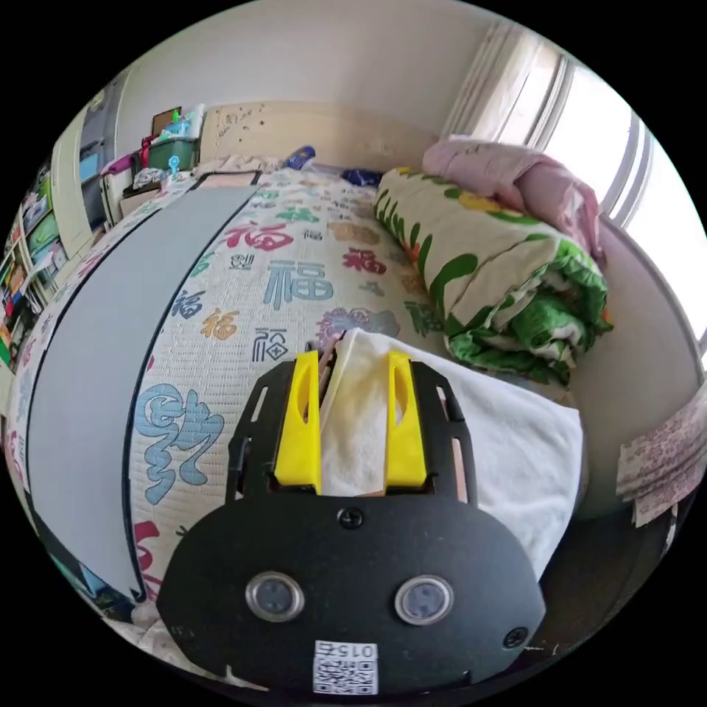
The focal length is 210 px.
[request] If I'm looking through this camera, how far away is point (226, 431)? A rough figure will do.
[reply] 12 inches
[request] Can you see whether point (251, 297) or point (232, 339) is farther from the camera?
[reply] point (251, 297)
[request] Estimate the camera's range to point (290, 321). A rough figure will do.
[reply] 19 inches
